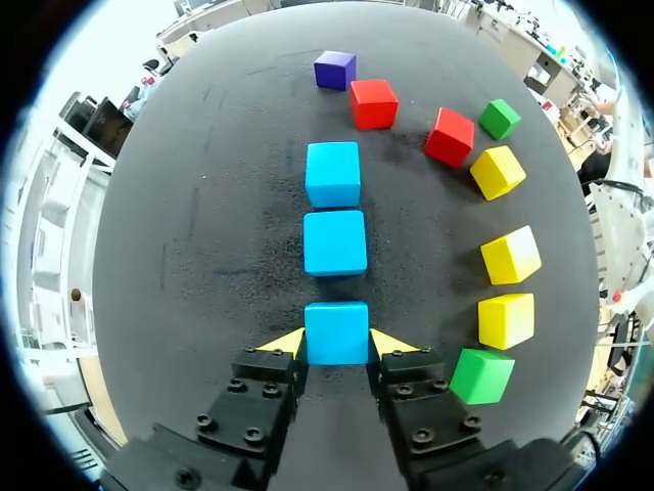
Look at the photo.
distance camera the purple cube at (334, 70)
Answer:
Approximately 140mm
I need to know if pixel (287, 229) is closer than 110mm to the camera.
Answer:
No
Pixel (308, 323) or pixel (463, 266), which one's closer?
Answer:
Pixel (308, 323)
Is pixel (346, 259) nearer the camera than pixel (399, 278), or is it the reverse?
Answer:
Pixel (346, 259)
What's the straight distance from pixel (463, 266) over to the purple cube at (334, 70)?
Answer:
Approximately 191mm
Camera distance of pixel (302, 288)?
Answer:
Approximately 131mm
